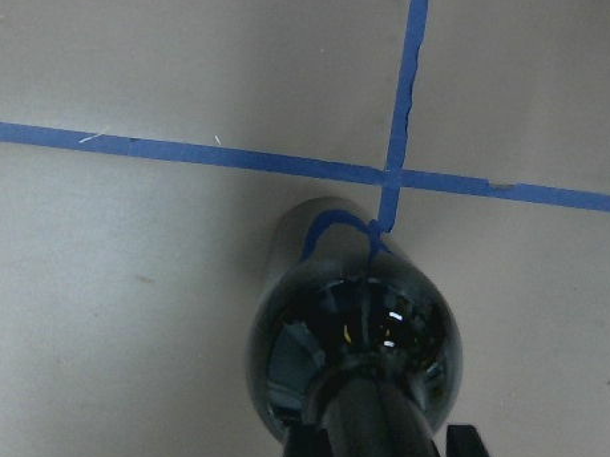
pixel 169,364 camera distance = 361mm
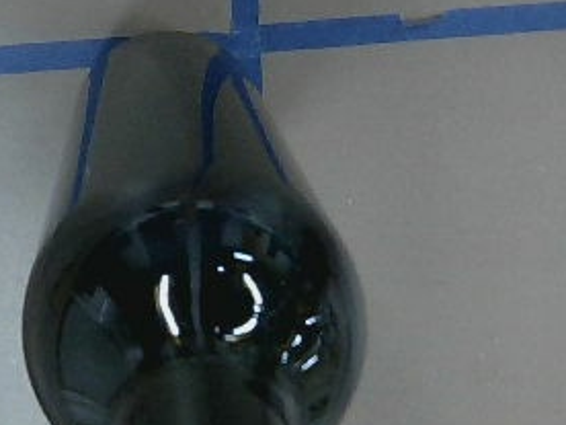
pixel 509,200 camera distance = 371mm
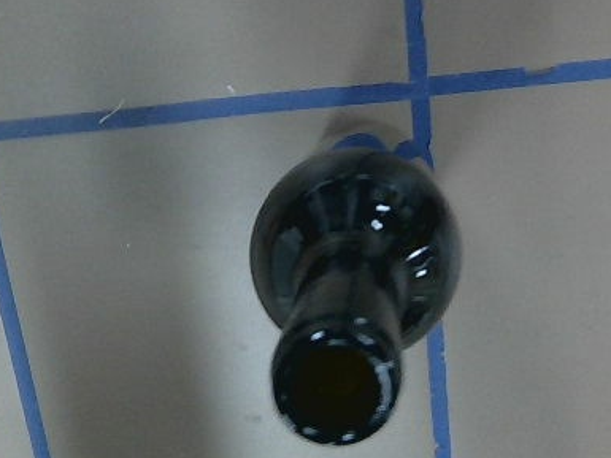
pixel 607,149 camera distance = 375mm
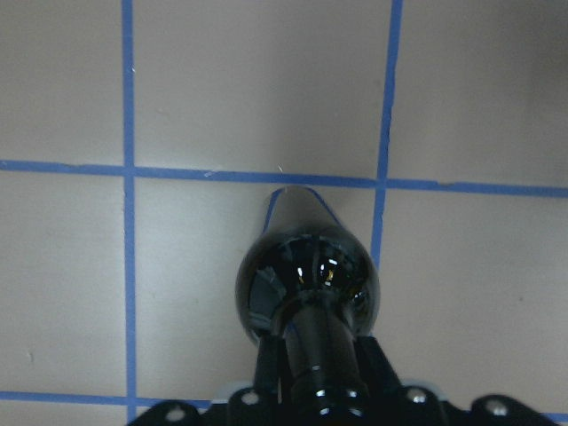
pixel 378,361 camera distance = 136mm
